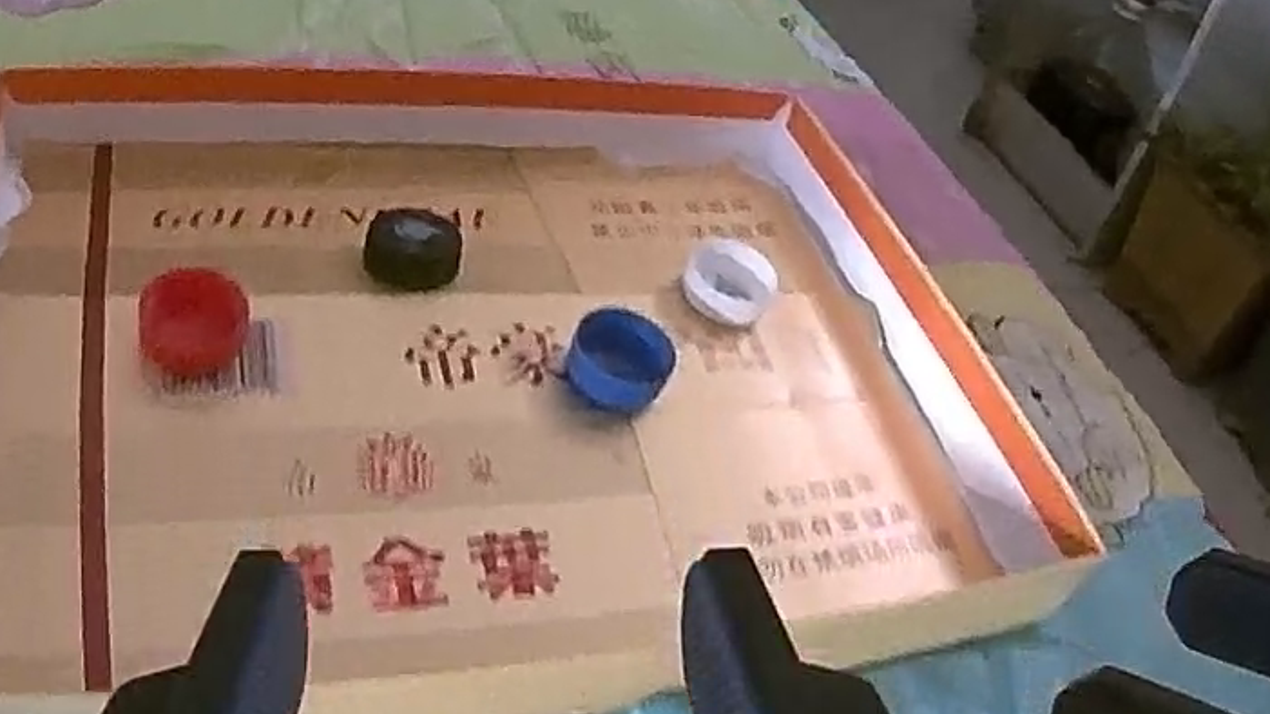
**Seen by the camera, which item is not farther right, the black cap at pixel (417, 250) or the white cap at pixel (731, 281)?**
the black cap

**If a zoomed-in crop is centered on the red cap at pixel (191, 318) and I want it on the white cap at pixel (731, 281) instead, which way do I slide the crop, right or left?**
right

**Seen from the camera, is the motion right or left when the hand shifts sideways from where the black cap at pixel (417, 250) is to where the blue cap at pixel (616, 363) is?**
right

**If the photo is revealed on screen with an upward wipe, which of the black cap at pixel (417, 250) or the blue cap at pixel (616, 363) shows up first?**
the blue cap

